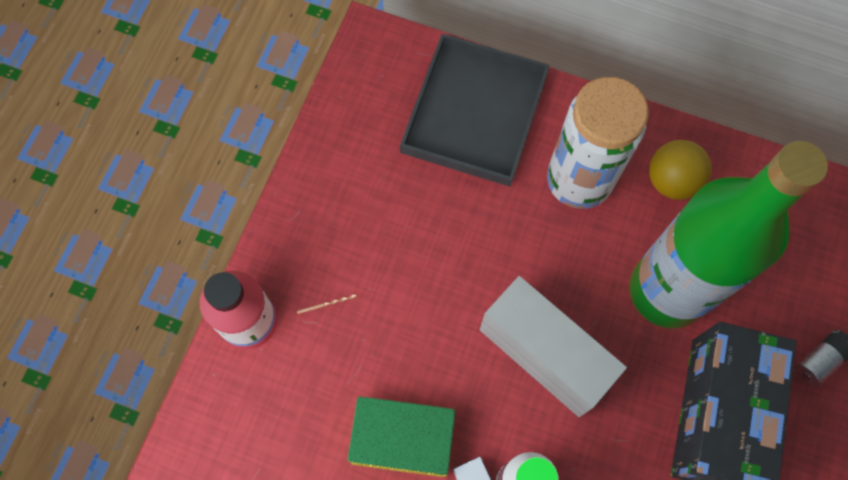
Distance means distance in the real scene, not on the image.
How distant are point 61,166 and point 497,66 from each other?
1.190 meters

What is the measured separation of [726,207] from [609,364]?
0.185m

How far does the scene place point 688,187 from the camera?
805 millimetres

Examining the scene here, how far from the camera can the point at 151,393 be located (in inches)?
63.79

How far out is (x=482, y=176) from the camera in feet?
2.788

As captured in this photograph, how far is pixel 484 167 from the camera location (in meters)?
0.855

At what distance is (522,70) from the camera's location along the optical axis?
0.888 meters

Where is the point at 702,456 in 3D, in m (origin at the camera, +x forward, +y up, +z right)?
(0.696, -0.173, 0.223)

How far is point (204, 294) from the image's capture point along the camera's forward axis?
70.0 cm

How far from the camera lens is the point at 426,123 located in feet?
2.853

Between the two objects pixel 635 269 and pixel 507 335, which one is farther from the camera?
pixel 635 269

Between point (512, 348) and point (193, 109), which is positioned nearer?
point (512, 348)

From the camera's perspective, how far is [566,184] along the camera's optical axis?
0.801m

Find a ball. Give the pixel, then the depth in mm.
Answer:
(680, 169), 800 mm

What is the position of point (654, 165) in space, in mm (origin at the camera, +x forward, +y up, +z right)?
(819, 70, 217)

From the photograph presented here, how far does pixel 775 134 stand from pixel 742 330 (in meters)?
0.401

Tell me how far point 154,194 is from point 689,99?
3.651 feet

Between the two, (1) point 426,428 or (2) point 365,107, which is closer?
(1) point 426,428
